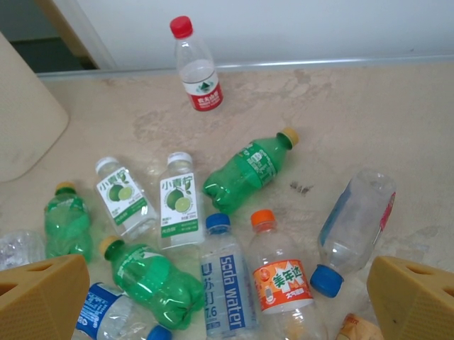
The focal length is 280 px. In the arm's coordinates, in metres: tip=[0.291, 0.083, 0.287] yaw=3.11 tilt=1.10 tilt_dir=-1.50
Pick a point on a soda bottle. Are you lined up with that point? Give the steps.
Soda bottle: pixel (292, 318)
Spot straight below the gripper: (275, 334)
Error right in the image ≈ 0.019 m
Error up in the image ≈ 0.014 m
Image right, in the arm's axes = (cos(yaw), sin(yaw)) = (cos(3.11), sin(3.11)) = (-1.000, 0.032)
Image up, in the arm's axes = (-sin(yaw), cos(yaw)) = (-0.032, -1.000)
Move = error right * image right + error up * image up = 0.019 * (-1.000, 0.032) + 0.014 * (-0.032, -1.000) = (-0.019, -0.013) m
New position = tip + move = (0.291, 0.083) + (-0.019, -0.013) = (0.272, 0.070) m
Length of the move = sqrt((-0.019)^2 + (-0.013)^2) = 0.023 m
Lined up (within 0.02 m)? 0.023 >= 0.02, so no
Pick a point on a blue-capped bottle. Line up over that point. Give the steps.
Blue-capped bottle: pixel (230, 316)
Spot straight below the gripper: (275, 334)
Error right in the image ≈ -0.043 m
Error up in the image ≈ 0.016 m
Image right, in the arm's axes = (cos(yaw), sin(yaw)) = (cos(3.11), sin(3.11)) = (-1.000, 0.032)
Image up, in the arm's axes = (-sin(yaw), cos(yaw)) = (-0.032, -1.000)
Move = error right * image right + error up * image up = -0.043 * (-1.000, 0.032) + 0.016 * (-0.032, -1.000) = (0.042, -0.017) m
New position = tip + move = (0.291, 0.083) + (0.042, -0.017) = (0.333, 0.066) m
Length of the move = sqrt(0.042^2 + (-0.017)^2) = 0.045 m
Lined up before moving (within 0.02 m)? 0.045 >= 0.02, so no
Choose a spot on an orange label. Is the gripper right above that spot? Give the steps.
Orange label: pixel (281, 282)
Spot straight below the gripper: (275, 334)
Error right in the image ≈ 0.011 m
Error up in the image ≈ 0.045 m
Image right, in the arm's axes = (cos(yaw), sin(yaw)) = (cos(3.11), sin(3.11)) = (-1.000, 0.032)
Image up, in the arm's axes = (-sin(yaw), cos(yaw)) = (-0.032, -1.000)
Move = error right * image right + error up * image up = 0.011 * (-1.000, 0.032) + 0.045 * (-0.032, -1.000) = (-0.012, -0.045) m
New position = tip + move = (0.291, 0.083) + (-0.012, -0.045) = (0.279, 0.038) m
Length of the move = sqrt((-0.012)^2 + (-0.045)^2) = 0.047 m
Lined up (within 0.02 m)? 0.047 >= 0.02, so no
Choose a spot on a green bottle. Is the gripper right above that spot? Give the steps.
Green bottle: pixel (259, 162)
Spot straight below the gripper: (275, 334)
Error right in the image ≈ -0.001 m
Error up in the image ≈ 0.201 m
Image right, in the arm's axes = (cos(yaw), sin(yaw)) = (cos(3.11), sin(3.11)) = (-1.000, 0.032)
Image up, in the arm's axes = (-sin(yaw), cos(yaw)) = (-0.032, -1.000)
Move = error right * image right + error up * image up = -0.001 * (-1.000, 0.032) + 0.201 * (-0.032, -1.000) = (-0.005, -0.201) m
New position = tip + move = (0.291, 0.083) + (-0.005, -0.201) = (0.286, -0.118) m
Length of the move = sqrt((-0.005)^2 + (-0.201)^2) = 0.201 m
Lined up (within 0.02 m)? 0.201 >= 0.02, so no
